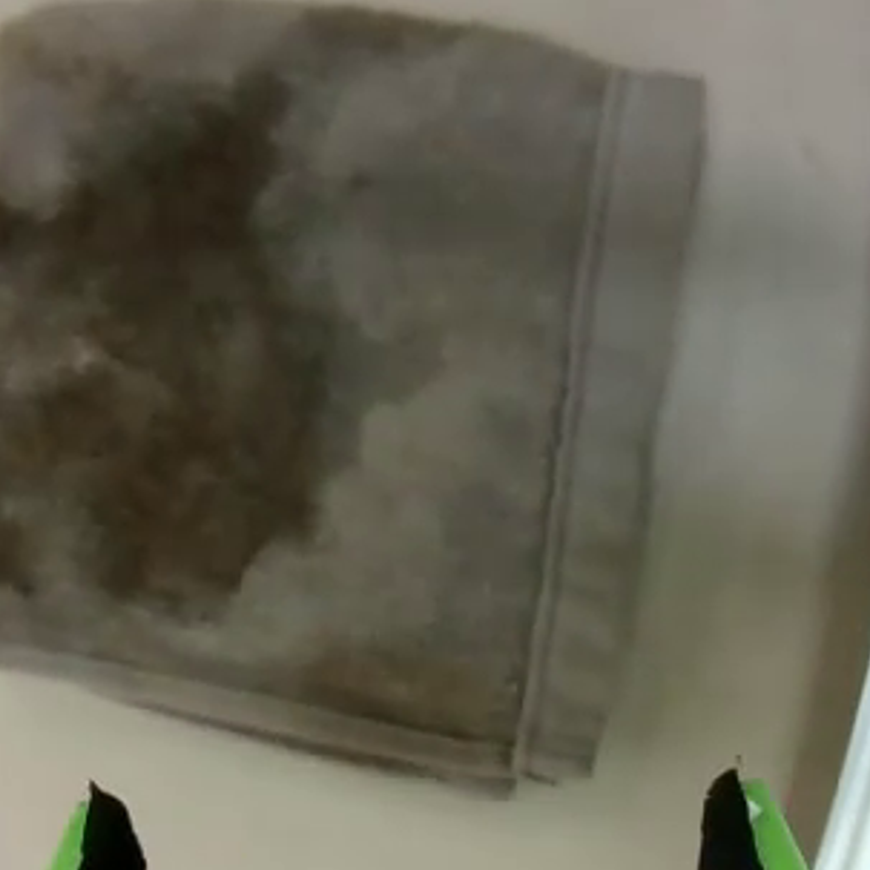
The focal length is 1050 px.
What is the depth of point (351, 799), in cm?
25.6
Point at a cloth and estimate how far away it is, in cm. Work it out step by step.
Position in the image: (297, 366)
Edge pixels: (256, 730), (359, 8)
Apparent size = √((359 - 256)² + (730 - 8)²) = 729 px
Physical size ≈ 16.6 cm
Distance from the camera = focal length × physical size / apparent size = 1050 × 16.6 / 729 = 23.9 cm
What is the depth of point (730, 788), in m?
0.137
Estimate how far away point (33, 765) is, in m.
0.277
